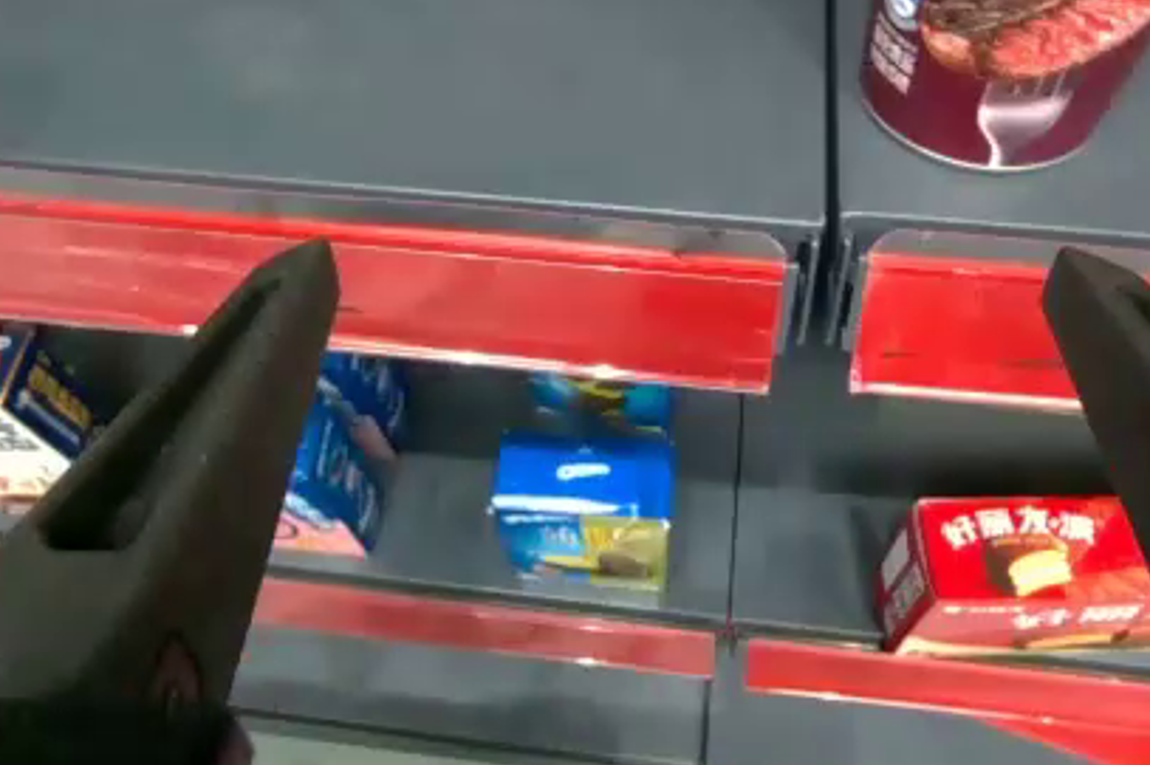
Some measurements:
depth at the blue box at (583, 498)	459 mm.
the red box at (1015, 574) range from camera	454 mm.
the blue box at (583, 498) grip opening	89 mm.
